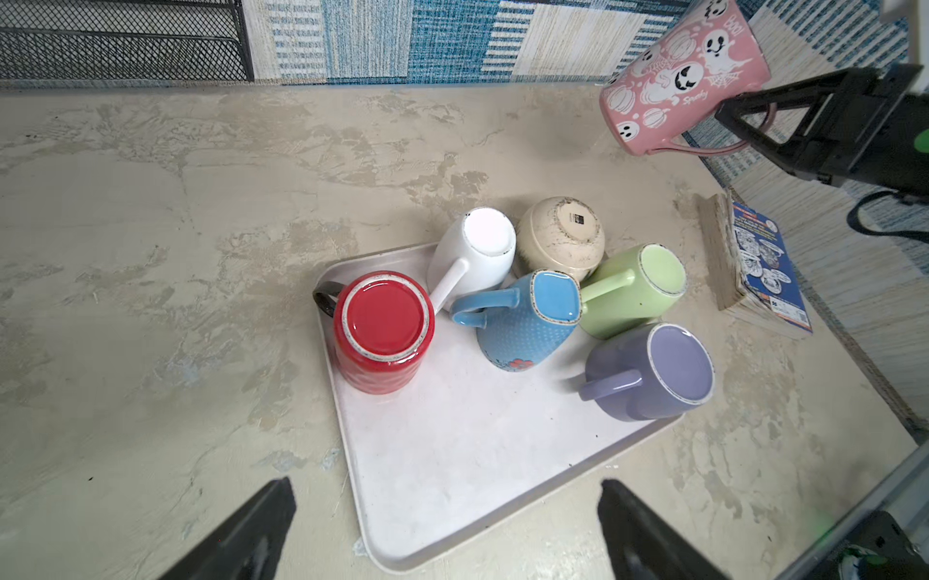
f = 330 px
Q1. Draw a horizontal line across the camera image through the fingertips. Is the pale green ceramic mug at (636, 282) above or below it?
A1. In the camera image, the pale green ceramic mug at (636, 282) is above the fingertips.

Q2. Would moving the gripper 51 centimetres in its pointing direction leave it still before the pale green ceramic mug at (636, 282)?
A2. No

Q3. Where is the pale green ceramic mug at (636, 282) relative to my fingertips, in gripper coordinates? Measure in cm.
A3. Shift 18.6 centimetres right, 5.8 centimetres down and 22.3 centimetres forward.

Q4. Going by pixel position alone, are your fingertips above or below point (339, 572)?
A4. In the picture, the fingertips are above point (339, 572).

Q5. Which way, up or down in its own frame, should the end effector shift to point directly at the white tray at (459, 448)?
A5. In the end effector's frame, the vertical direction toward the white tray at (459, 448) is down.

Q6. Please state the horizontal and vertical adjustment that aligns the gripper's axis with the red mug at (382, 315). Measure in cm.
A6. Aligning the claw with the red mug at (382, 315) in the tool frame takes 5.1 centimetres left and 4.7 centimetres down.

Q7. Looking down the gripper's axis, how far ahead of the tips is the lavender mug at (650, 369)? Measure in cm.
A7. Approximately 16.2 centimetres.

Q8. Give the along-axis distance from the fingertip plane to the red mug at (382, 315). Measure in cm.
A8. 15.1 centimetres from the fingertips.

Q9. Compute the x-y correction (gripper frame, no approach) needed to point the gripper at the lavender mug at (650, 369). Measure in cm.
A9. The sideways and vertical offset from the gripper's axis to the lavender mug at (650, 369) is 17.9 centimetres right and 10.8 centimetres down.

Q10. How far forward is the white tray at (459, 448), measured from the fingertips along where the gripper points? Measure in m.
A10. 0.145 metres from the fingertips.

